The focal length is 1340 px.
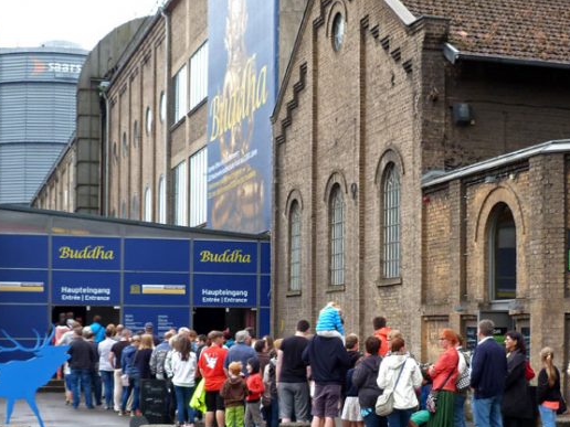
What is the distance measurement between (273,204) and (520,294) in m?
15.4

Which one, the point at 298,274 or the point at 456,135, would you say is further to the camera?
the point at 298,274

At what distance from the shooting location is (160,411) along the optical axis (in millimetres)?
20517

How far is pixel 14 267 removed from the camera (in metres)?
37.8

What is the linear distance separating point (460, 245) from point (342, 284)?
7873 millimetres

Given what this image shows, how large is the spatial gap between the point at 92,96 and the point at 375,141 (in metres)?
46.3

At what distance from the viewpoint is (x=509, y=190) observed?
2264 centimetres

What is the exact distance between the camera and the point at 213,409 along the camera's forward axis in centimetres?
2132

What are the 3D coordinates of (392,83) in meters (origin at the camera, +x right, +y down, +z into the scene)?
(2.26, -2.73, 28.11)

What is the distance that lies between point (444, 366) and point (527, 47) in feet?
36.4

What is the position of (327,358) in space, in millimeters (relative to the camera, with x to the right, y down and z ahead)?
(563, 1917, 17772)

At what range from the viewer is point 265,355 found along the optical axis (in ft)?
68.2

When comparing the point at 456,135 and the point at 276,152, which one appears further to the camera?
the point at 276,152

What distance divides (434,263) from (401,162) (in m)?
2.65

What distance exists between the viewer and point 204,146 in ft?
158

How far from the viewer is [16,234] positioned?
3798cm

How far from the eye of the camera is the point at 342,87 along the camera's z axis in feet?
104

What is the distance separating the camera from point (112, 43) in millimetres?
72318

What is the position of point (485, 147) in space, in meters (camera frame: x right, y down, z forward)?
(4.02, -1.33, 26.81)

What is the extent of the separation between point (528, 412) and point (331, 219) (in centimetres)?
1575

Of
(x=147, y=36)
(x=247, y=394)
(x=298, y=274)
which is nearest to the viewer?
(x=247, y=394)

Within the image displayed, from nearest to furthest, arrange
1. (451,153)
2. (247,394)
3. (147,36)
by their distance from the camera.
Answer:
(247,394) < (451,153) < (147,36)

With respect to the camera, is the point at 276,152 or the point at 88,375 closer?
the point at 88,375
